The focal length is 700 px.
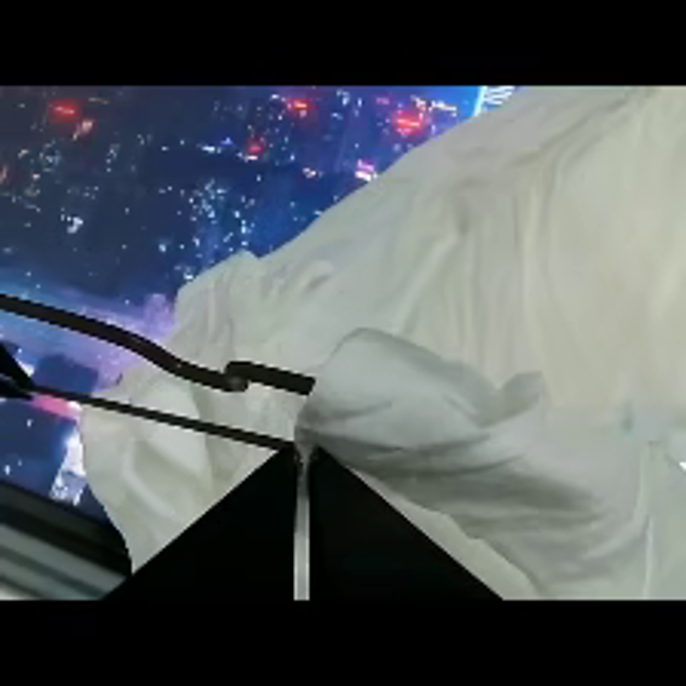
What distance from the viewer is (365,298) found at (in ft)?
1.518

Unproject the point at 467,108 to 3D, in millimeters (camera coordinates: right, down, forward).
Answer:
(113, -180, 465)

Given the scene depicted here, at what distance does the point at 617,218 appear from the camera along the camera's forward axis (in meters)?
0.406

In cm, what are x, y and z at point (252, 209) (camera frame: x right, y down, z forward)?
(-3.1, -12.3, 50.3)

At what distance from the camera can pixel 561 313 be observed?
1.362 feet

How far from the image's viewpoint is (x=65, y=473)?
53.6cm

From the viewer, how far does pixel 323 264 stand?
1.565ft

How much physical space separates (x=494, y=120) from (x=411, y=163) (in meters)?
0.057

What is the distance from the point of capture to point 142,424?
513mm

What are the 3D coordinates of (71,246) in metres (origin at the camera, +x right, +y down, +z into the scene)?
(-0.173, -0.103, 0.540)

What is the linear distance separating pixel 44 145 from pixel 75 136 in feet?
0.089

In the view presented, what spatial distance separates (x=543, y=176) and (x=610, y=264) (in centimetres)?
6.7

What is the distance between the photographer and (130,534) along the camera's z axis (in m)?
0.504

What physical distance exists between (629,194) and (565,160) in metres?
0.042

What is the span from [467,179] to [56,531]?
391mm

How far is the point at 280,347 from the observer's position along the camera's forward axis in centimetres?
47.8

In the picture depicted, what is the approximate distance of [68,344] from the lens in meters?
0.535

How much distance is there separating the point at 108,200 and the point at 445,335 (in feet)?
0.910
